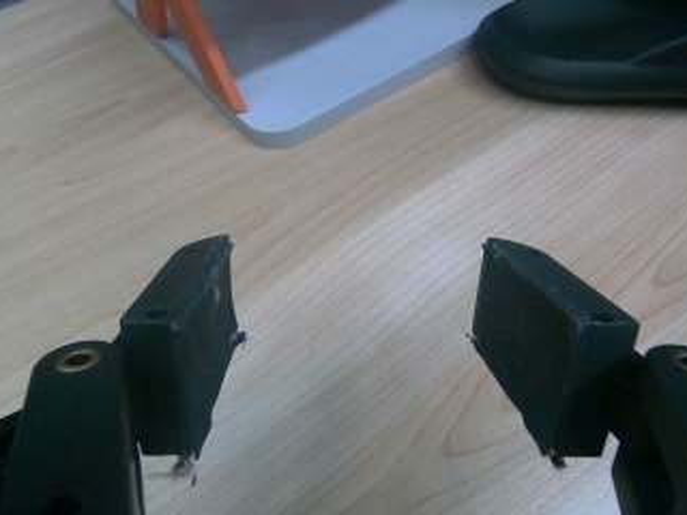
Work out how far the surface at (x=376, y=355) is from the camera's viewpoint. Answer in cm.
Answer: Roughly 18.5 cm.
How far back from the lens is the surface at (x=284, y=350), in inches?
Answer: 7.4 in, roughly.
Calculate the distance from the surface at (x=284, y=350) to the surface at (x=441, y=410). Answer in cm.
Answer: About 6.4 cm.
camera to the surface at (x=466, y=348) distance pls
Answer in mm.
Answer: Somewhere near 185 mm.
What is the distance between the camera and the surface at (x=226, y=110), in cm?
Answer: 26.6 cm from the camera.
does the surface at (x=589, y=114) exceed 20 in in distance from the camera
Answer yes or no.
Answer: No
